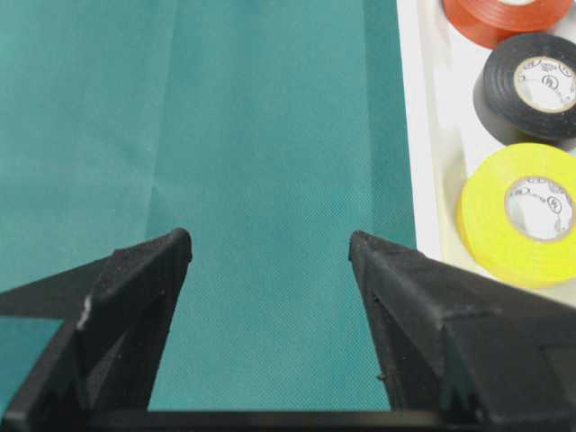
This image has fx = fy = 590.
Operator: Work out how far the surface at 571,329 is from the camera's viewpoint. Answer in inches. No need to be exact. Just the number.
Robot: 3
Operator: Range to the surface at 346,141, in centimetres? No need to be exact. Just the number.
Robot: 33
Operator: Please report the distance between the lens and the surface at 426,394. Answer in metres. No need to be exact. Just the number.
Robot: 0.12
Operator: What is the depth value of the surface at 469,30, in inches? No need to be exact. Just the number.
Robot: 14
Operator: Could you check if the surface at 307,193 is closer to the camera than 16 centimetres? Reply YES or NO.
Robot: NO.
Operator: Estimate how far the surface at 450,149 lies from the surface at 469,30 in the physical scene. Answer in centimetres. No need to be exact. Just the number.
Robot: 8
